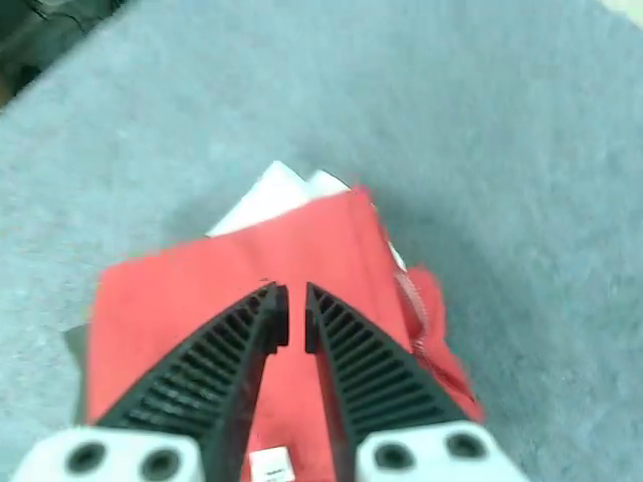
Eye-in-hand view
Judging by eye, pixel 472,200 is 11.3 in from the camera.
Between pixel 353,173 and pixel 187,394, the distance is 9.1 in.
Between pixel 508,98 and pixel 188,74, the one more in the foreground is pixel 508,98.
